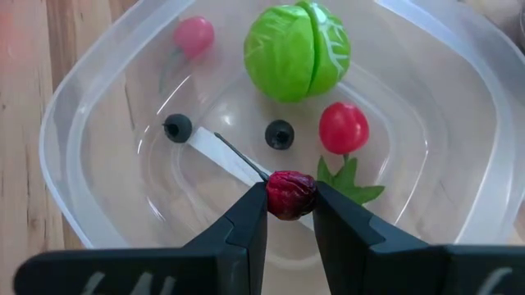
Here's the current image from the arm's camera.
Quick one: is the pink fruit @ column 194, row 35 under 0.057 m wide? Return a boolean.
True
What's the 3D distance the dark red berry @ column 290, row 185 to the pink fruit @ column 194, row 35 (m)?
0.132 m.
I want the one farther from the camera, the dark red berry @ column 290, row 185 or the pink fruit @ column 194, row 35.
The pink fruit.
